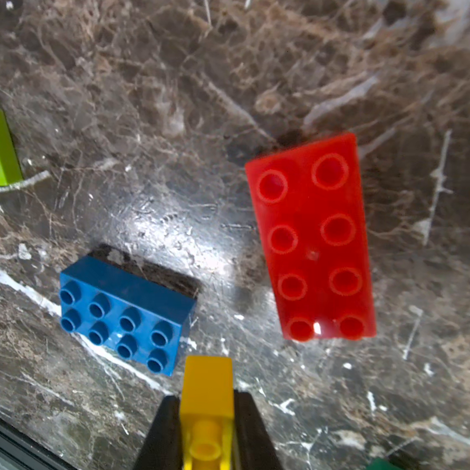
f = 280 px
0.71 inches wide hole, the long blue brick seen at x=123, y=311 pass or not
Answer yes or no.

no

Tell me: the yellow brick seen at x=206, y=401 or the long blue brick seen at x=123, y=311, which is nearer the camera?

the yellow brick

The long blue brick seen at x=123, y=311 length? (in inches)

2.4 inches

